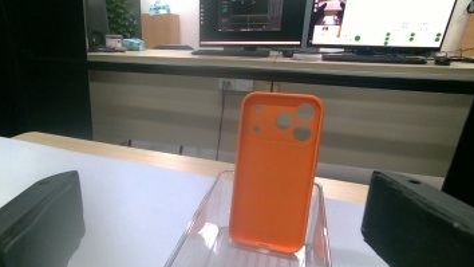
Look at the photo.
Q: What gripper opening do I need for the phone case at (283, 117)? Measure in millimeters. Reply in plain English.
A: For the phone case at (283, 117), the width is 74 mm.
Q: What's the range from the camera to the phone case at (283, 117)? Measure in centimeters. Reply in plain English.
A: The camera is separated from the phone case at (283, 117) by 27.8 cm.
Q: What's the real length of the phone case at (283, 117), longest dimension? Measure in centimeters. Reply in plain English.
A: The true length of the phone case at (283, 117), not its pixel size, is 15.3 cm.
